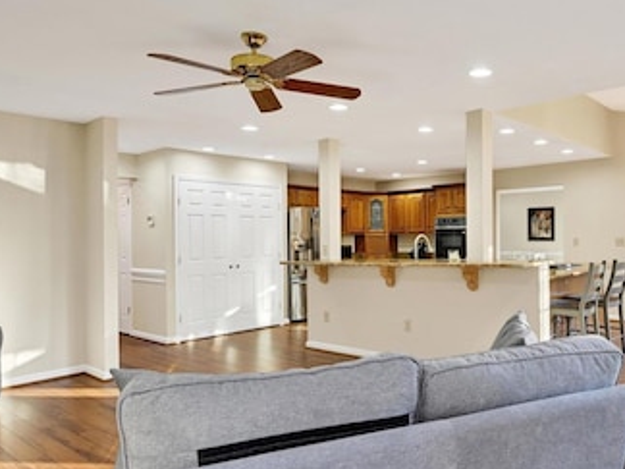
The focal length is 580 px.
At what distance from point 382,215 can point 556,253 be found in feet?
11.0

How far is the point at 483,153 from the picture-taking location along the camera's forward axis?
474 centimetres

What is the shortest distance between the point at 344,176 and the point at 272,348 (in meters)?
4.55

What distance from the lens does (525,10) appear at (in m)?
2.63

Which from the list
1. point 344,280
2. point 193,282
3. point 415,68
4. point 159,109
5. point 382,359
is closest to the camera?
point 382,359

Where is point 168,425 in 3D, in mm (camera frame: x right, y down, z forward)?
(-304, 421, 1343)

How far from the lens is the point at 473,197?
186 inches

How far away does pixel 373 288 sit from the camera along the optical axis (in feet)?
18.8

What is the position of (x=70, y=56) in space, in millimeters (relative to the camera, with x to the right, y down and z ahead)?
(-1346, -1017, 3633)

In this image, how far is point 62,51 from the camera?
3532 millimetres

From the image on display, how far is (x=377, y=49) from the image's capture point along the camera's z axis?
129 inches

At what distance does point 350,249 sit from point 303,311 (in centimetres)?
224

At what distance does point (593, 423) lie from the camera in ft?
5.06

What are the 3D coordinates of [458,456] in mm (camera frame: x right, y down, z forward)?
(368, 559, 1400)

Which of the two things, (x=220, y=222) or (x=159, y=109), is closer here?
(x=159, y=109)

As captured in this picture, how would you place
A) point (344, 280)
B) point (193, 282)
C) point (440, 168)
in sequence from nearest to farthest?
point (344, 280)
point (193, 282)
point (440, 168)

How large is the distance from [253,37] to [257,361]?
11.6ft

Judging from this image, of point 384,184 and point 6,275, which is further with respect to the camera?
point 384,184

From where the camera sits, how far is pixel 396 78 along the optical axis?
152 inches

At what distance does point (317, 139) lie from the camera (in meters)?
6.30

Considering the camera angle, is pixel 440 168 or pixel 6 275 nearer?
pixel 6 275

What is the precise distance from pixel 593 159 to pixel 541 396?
6.89 metres

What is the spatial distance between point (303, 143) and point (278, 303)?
2526mm
